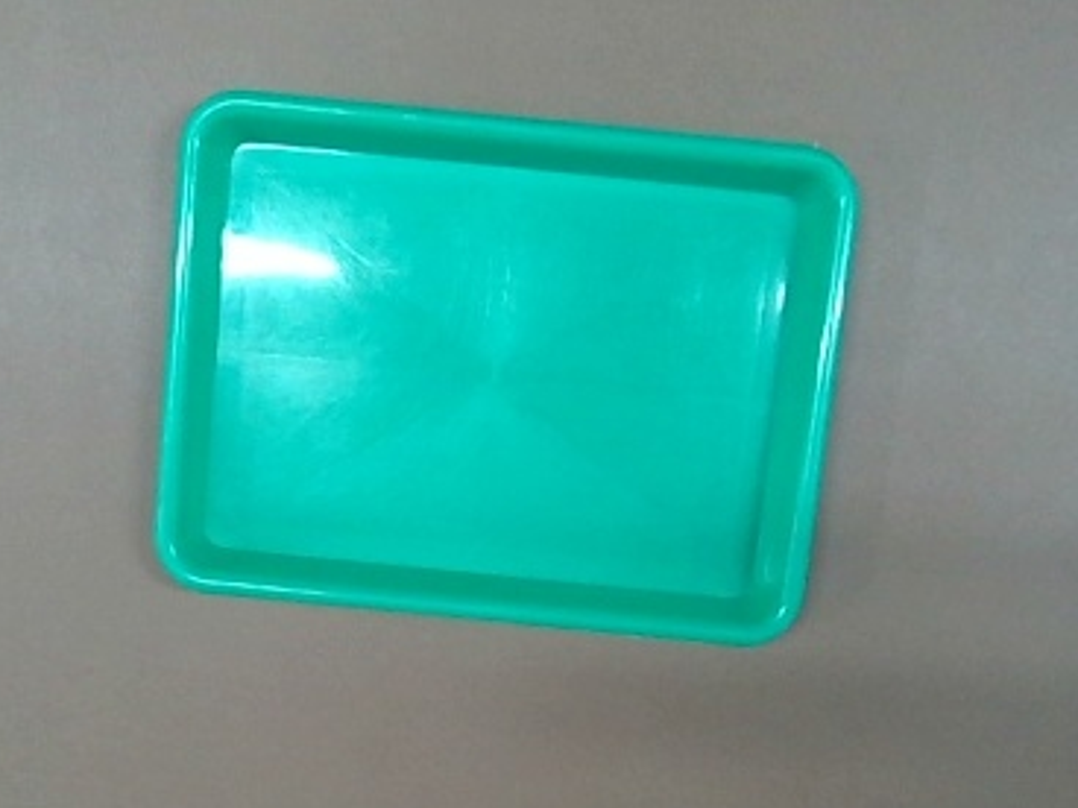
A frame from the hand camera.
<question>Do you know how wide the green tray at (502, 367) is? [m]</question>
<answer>The green tray at (502, 367): about 0.335 m.</answer>
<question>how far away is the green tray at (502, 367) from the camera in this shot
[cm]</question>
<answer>Maybe 59.6 cm.</answer>
